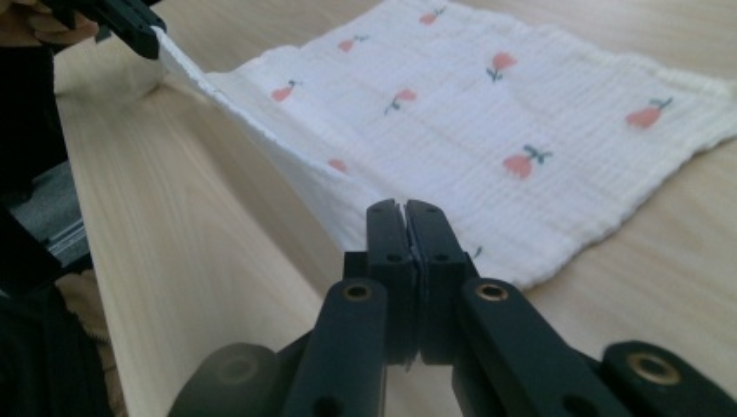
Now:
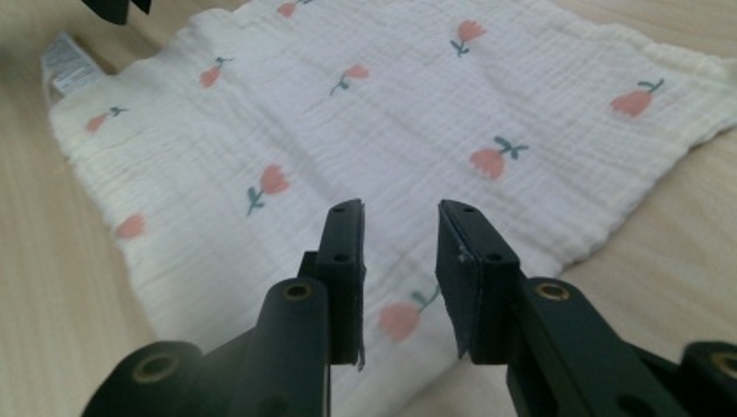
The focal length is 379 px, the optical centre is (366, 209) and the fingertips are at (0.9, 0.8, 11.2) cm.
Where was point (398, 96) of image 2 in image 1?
[442, 114]
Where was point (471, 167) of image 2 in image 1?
[504, 170]
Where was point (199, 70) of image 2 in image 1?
[270, 88]
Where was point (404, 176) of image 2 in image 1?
[447, 176]
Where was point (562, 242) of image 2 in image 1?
[580, 227]
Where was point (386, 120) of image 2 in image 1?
[432, 133]
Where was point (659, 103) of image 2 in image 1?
[667, 118]
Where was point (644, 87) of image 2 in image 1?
[654, 105]
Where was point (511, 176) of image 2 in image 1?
[537, 176]
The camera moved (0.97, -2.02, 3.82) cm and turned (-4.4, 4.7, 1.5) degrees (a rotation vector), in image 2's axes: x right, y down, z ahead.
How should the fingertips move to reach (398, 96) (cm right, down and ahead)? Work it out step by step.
Match in image 1: (442, 114)
Lens distortion: small
Corrected for the turn = (442, 114) rotated by (4.4, -4.7, -1.5) degrees = (409, 82)
Shift in y = 82 - 96 = -14 px
Pixels from centre = 82 - 209 = -127 px
Depth = (focal length × move down - pixels from centre × move ahead) / shift = (379 × (-2.02) - (-127) × 3.82) / (-14) = (-765.58 - (-485.14)) / (-14) = -280.44 / (-14) = 20.0 cm
Right of the camera = (x - centre x) × depth / focal length = (398 - 366) × 20.0 / 379 = 1.7 cm
Down from the camera = (y - centre y) × depth / focal length = (96 - 209) × 20.0 / 379 = -6.0 cm
Offset = (right, down, depth) - fingertips = (1.7, -6.0, 20.0) - (0.9, 0.8, 11.2) = (0.8, -6.8, 8.8) cm
If I closed now, would that point be between the fingertips? no
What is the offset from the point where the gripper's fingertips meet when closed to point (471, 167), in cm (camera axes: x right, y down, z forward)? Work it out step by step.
Match in image 1: (504, 170)
Lens distortion: small
Corrected for the turn = (504, 170) rotated by (4.4, -4.7, -1.5) degrees = (470, 139)
Shift in y = 139 - 167 = -28 px
Pixels from centre = 139 - 209 = -70 px
Depth = (focal length × move down - pixels from centre × move ahead) / shift = (379 × (-2.02) - (-70) × 3.82) / (-28) = (-765.58 - (-267.4)) / (-28) = -498.18 / (-28) = 17.8 cm
Right of the camera = (x - centre x) × depth / focal length = (471 - 366) × 17.8 / 379 = 4.9 cm
Down from the camera = (y - centre y) × depth / focal length = (167 - 209) × 17.8 / 379 = -2.0 cm
Offset = (right, down, depth) - fingertips = (4.9, -2.0, 17.8) - (0.9, 0.8, 11.2) = (4.0, -2.8, 6.6) cm
If I closed now, would that point be between the fingertips? no
